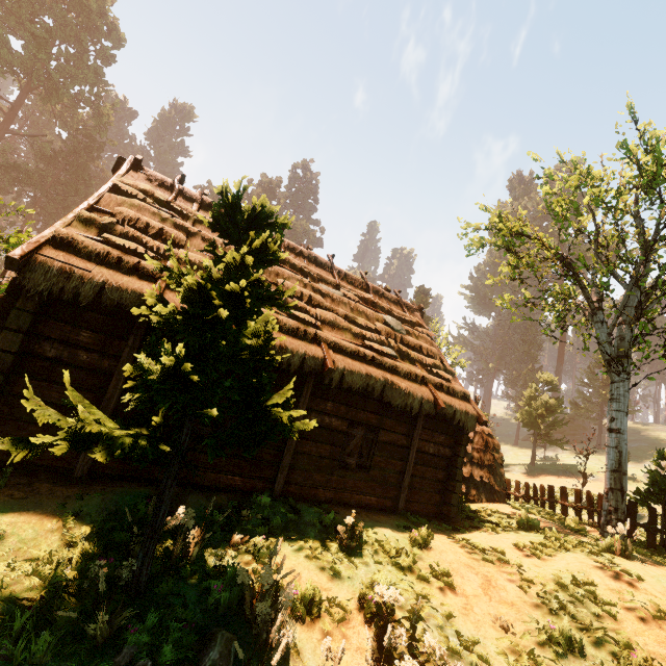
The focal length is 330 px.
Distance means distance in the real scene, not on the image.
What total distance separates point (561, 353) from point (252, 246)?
7673 centimetres

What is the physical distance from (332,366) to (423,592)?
4.76 meters

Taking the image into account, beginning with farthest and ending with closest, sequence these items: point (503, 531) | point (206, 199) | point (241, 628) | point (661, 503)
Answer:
1. point (661, 503)
2. point (206, 199)
3. point (503, 531)
4. point (241, 628)

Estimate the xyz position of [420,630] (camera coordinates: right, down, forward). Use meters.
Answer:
(1.45, 4.88, 5.47)

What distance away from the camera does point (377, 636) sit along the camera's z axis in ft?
17.2

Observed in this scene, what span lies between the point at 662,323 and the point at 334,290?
91503 millimetres

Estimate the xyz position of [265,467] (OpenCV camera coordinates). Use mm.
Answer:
(-1606, 3225, 7969)

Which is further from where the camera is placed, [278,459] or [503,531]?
[503,531]

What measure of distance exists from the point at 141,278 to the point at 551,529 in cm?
1290

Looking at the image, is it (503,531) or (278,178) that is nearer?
(503,531)

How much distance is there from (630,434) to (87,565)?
79.3 m

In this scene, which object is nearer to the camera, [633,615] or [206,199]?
[633,615]

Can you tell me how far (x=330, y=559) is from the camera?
6.43 m

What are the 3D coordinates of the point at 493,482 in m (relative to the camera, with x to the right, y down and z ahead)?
(5.91, 5.49, 12.24)

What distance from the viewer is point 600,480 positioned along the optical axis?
1380 inches

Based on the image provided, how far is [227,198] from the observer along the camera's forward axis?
18.0 ft

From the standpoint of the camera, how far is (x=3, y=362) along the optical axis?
5629 millimetres

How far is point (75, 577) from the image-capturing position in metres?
4.45

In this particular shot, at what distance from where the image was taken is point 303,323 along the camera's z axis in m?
9.18

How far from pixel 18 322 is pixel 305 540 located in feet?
22.0

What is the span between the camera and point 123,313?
22.0 ft

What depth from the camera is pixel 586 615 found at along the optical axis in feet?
20.3

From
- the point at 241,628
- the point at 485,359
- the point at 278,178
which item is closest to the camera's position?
the point at 241,628
